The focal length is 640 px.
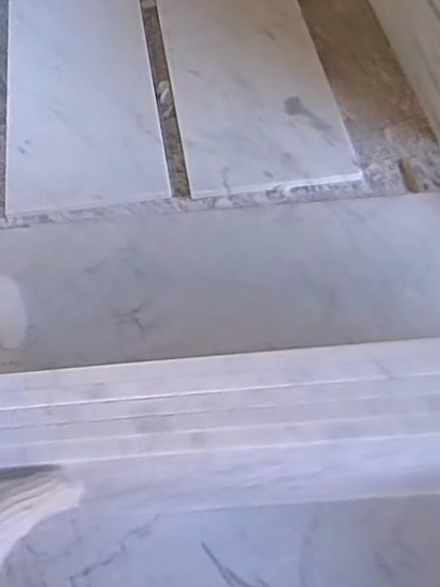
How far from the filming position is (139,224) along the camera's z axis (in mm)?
550

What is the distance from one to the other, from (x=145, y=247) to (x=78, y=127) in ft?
0.526

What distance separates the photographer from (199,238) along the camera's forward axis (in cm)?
54.6

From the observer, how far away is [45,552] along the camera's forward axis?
431mm

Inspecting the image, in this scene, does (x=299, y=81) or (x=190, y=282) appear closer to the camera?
(x=190, y=282)

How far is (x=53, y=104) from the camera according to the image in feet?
2.009

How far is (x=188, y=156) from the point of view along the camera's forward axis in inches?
23.25

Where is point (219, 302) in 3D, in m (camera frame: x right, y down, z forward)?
(-0.003, 0.005, 0.520)

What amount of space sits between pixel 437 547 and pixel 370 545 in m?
0.041

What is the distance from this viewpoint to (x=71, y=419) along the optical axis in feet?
1.039

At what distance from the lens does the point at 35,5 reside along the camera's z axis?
0.687 m

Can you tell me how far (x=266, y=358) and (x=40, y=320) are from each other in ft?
0.757

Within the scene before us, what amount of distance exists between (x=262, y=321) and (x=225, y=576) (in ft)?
0.591

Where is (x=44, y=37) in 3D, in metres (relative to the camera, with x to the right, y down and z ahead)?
(-0.193, -0.282, 0.658)

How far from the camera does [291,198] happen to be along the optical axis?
58.3 cm

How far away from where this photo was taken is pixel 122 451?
1.024 ft

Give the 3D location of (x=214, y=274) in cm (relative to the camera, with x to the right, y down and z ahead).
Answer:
(-0.7, -1.7, 53.0)

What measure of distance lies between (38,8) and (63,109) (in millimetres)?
170

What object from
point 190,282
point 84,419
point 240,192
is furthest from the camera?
point 240,192

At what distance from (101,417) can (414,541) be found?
24.4cm

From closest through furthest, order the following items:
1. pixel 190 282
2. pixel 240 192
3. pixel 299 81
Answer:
pixel 190 282, pixel 240 192, pixel 299 81

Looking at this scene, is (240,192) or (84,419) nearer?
(84,419)

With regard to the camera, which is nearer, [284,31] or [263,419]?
[263,419]
